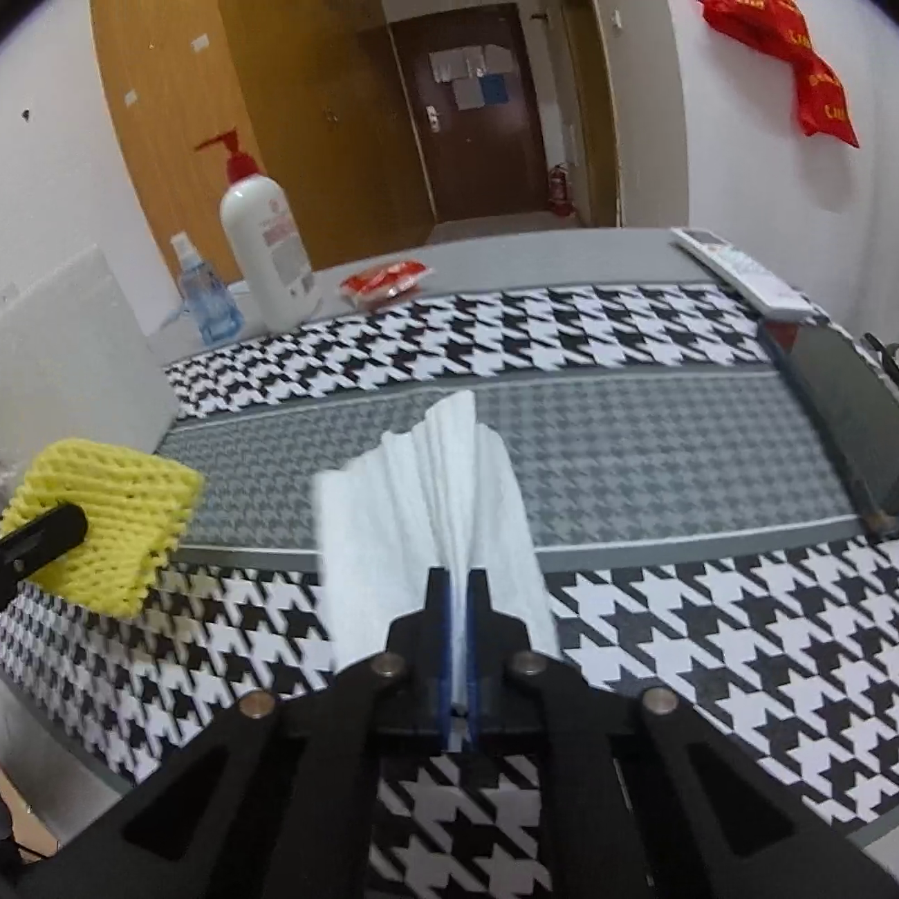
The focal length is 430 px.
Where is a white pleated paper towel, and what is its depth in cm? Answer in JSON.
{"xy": [433, 497], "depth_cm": 14.1}
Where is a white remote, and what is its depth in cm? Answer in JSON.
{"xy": [779, 304], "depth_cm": 21.6}
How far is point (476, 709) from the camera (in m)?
0.071
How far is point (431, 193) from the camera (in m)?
3.155
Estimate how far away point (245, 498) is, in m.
0.206
